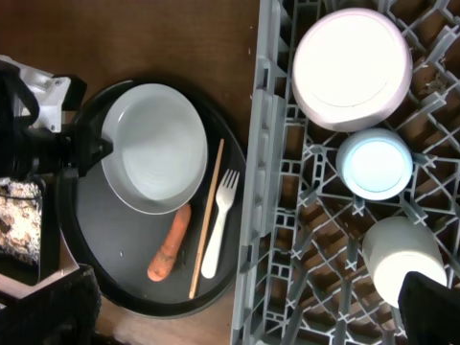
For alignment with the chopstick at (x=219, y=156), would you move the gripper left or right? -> left
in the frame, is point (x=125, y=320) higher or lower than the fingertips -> lower
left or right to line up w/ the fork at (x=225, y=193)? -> left
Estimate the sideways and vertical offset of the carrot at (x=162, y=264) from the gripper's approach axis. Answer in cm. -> left 12.1 centimeters / down 23.6 centimeters
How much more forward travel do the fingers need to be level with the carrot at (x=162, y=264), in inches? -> 10.9 inches
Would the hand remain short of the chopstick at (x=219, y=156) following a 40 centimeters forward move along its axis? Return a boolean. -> false
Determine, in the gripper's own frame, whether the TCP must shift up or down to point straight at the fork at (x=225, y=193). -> down
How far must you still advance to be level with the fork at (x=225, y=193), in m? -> 0.300 meters
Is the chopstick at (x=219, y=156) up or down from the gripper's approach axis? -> down
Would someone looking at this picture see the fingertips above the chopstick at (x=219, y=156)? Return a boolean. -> false
